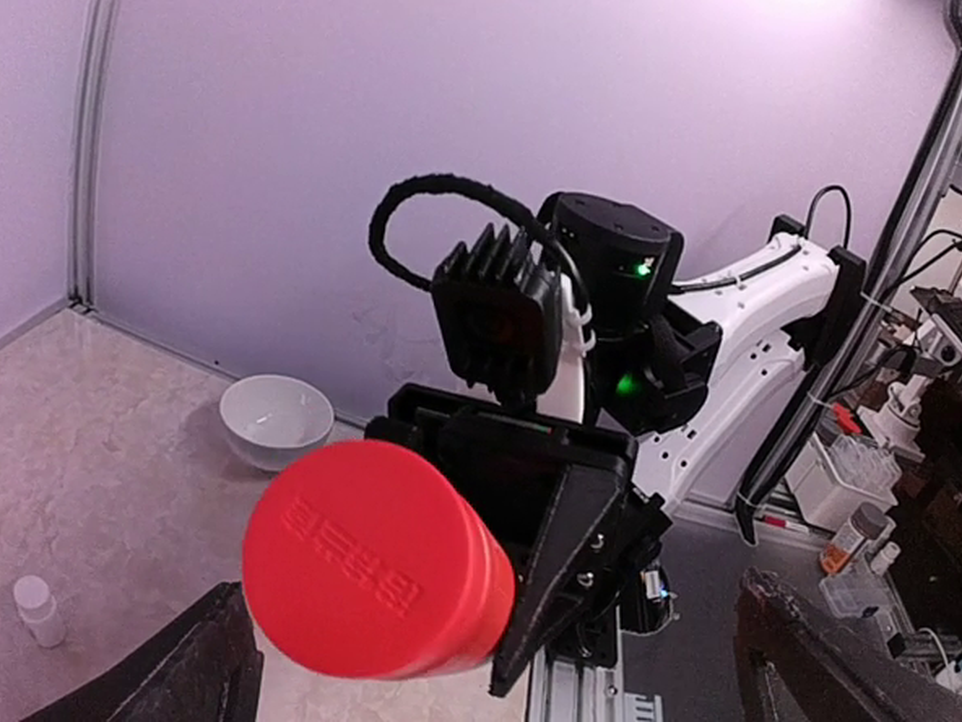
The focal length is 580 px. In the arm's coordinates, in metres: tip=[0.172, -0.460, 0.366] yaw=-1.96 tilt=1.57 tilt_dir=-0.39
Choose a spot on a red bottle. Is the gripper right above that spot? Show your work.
Red bottle: at (372, 560)
Spot straight below the gripper: (489, 627)
Offset right in the image ≈ -0.023 m
Offset up in the image ≈ 0.009 m
Image right, in the arm's axes = (cos(yaw), sin(yaw)) = (cos(-1.96), sin(-1.96)) = (-0.379, -0.925)
Image up, in the arm's axes = (-sin(yaw), cos(yaw)) = (0.925, -0.379)
Move = offset right × image right + offset up × image up = -0.023 × (-0.379, -0.925) + 0.009 × (0.925, -0.379) = (0.017, 0.018) m
New position = tip + move = (0.172, -0.460) + (0.017, 0.018) = (0.189, -0.442) m
Distance to move = √(0.017² + 0.018²) = 0.025 m
Lined up (within 0.02 m)? 0.025 ≥ 0.02, so no
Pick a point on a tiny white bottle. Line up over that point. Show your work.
Tiny white bottle: at (34, 608)
Spot straight below the gripper: (489, 627)
Offset right in the image ≈ -0.246 m
Offset up in the image ≈ 0.108 m
Image right, in the arm's axes = (cos(yaw), sin(yaw)) = (cos(-1.96), sin(-1.96)) = (-0.379, -0.925)
Image up, in the arm's axes = (-sin(yaw), cos(yaw)) = (0.925, -0.379)
Move = offset right × image right + offset up × image up = -0.246 × (-0.379, -0.925) + 0.108 × (0.925, -0.379) = (0.193, 0.187) m
New position = tip + move = (0.172, -0.460) + (0.193, 0.187) = (0.365, -0.273) m
Distance to move = √(0.193² + 0.187²) = 0.269 m
Lined up already (within 0.02 m)? 0.269 ≥ 0.02, so no
